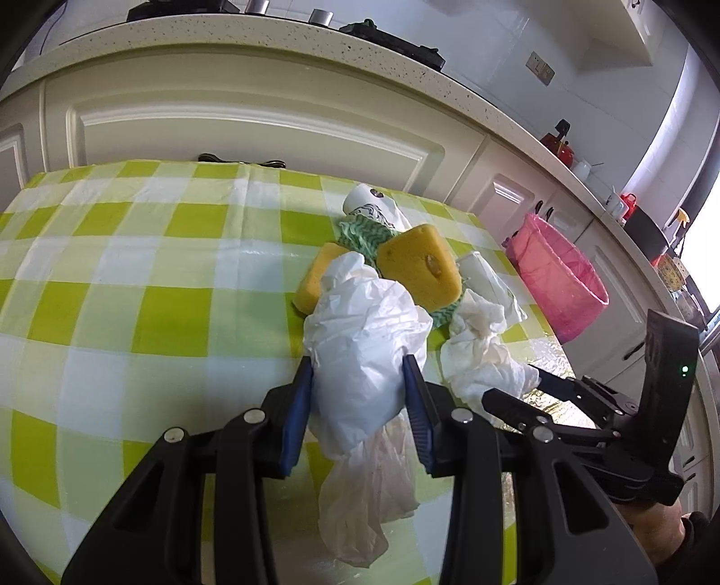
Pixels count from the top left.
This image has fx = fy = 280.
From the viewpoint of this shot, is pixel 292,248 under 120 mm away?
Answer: No.
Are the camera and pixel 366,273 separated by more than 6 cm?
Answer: Yes.
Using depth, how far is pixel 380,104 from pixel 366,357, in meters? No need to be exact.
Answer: 0.36
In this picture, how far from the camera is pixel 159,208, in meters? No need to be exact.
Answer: 0.22
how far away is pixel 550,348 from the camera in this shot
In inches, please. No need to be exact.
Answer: 12
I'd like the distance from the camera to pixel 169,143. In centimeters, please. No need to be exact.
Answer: 27
